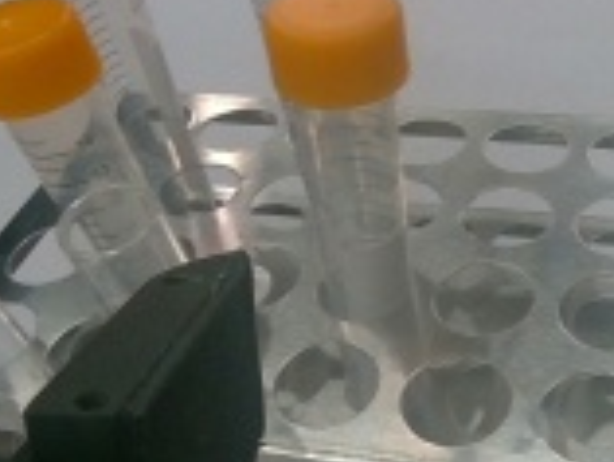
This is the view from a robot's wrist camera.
* **depth at the spot at pixel (576, 377):** 13cm
* **depth reading for the spot at pixel (107, 229):** 17cm
* **the spot at pixel (561, 362) camera depth:** 14cm
* **the spot at pixel (307, 76) depth from viewpoint:** 13cm
* **the spot at pixel (565, 342) camera range:** 14cm
* **the spot at pixel (424, 252) camera range:** 17cm
